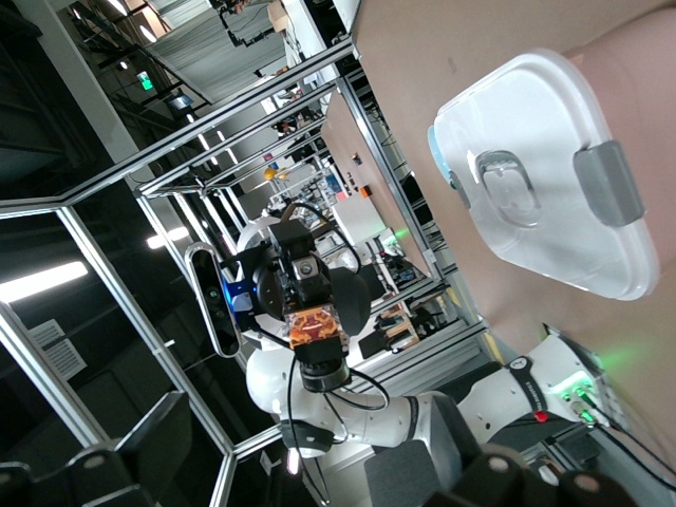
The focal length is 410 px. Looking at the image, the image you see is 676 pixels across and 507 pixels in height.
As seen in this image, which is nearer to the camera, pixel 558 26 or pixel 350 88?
pixel 558 26

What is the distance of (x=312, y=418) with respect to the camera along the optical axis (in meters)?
0.748

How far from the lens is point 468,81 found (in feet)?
2.533

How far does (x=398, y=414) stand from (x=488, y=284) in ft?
2.122

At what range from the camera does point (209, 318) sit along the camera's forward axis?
41.3cm

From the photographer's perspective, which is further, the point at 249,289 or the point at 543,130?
the point at 249,289

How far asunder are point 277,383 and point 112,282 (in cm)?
104.0

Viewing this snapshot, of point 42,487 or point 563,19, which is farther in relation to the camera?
point 563,19

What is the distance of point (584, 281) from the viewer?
1.339ft

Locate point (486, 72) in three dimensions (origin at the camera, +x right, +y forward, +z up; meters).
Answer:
(0.249, 0.694, 0.313)

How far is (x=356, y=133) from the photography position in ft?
7.850

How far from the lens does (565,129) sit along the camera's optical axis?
0.321 metres

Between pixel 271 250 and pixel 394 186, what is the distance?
1922 mm

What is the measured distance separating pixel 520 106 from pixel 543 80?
4.4 cm

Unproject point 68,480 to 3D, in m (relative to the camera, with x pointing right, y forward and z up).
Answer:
(-0.067, 0.100, -0.055)

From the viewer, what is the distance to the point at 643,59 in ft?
1.034

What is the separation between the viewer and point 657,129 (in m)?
0.318

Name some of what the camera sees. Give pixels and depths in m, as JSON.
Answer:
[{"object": "white lidded box", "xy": [548, 179], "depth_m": 0.378}, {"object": "orange switch", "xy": [314, 324], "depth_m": 0.315}]
